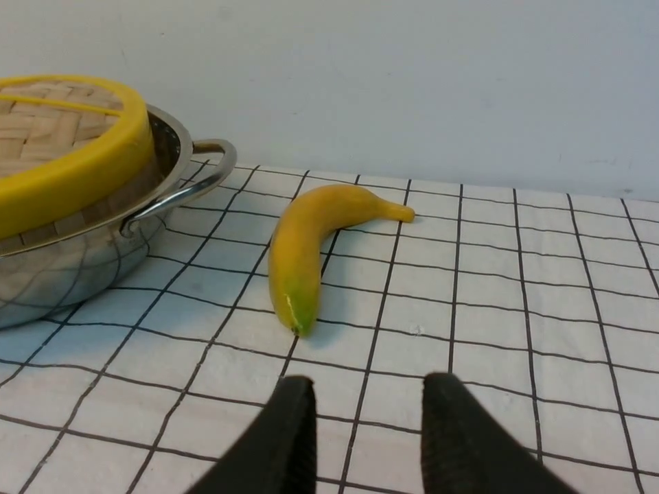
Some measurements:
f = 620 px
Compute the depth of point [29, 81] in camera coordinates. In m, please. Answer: That's 0.463 meters.
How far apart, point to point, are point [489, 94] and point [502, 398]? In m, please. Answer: The distance is about 0.291 meters.
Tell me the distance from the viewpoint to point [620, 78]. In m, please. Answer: Somewhere near 0.510 meters.
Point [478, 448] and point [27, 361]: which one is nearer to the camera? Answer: Point [478, 448] is the nearer one.
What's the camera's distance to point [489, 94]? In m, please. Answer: Point [489, 94] sits about 0.536 meters away.
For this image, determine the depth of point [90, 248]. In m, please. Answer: 0.373 meters or so.
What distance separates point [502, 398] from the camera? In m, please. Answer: It's 0.347 meters away.
